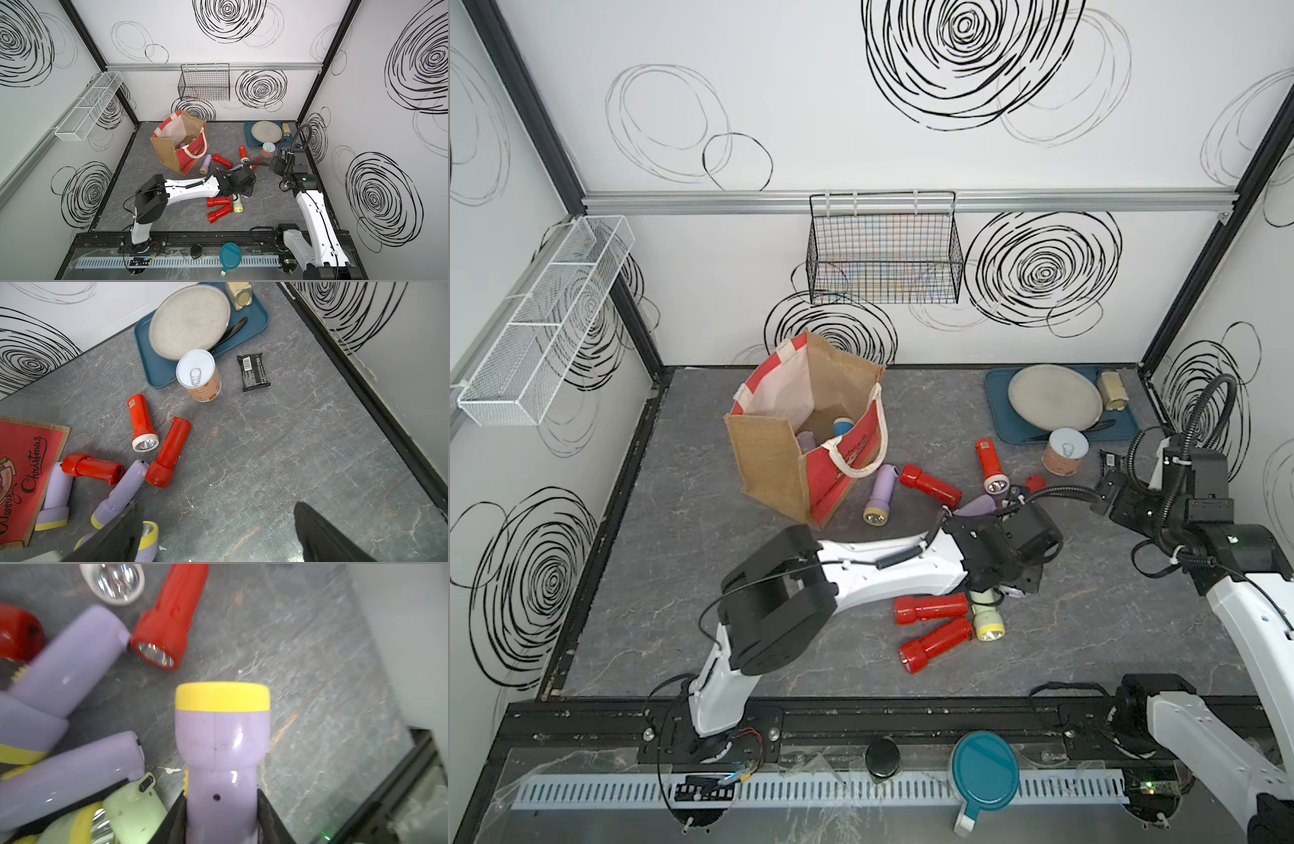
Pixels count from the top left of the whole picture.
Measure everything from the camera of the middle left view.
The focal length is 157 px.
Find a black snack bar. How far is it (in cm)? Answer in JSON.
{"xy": [253, 372], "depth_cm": 31.0}
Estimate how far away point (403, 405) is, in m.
0.264
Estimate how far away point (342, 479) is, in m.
0.243
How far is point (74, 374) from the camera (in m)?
0.454
